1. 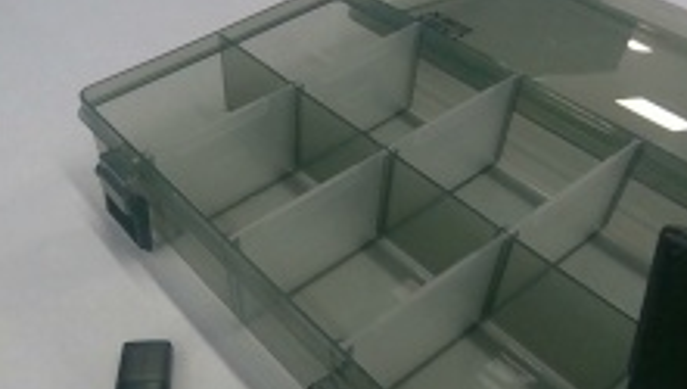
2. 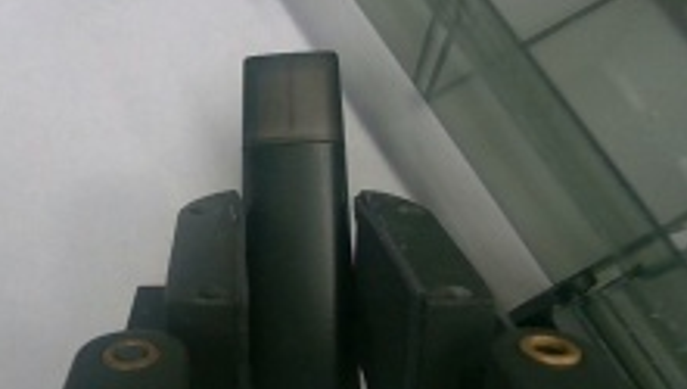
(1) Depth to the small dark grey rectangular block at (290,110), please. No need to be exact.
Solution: Approximately 10 centimetres.
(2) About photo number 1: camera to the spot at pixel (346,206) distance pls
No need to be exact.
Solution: Approximately 23 centimetres.
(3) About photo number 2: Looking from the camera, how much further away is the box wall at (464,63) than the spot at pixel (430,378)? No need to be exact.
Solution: Approximately 4 centimetres.
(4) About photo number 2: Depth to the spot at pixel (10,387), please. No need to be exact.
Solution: Approximately 12 centimetres.
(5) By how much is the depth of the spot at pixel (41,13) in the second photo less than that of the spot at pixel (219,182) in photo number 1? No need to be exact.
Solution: 10 centimetres.
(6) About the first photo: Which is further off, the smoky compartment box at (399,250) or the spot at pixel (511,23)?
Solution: The spot at pixel (511,23).
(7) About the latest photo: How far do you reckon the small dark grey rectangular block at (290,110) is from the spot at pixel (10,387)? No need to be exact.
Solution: Approximately 8 centimetres.
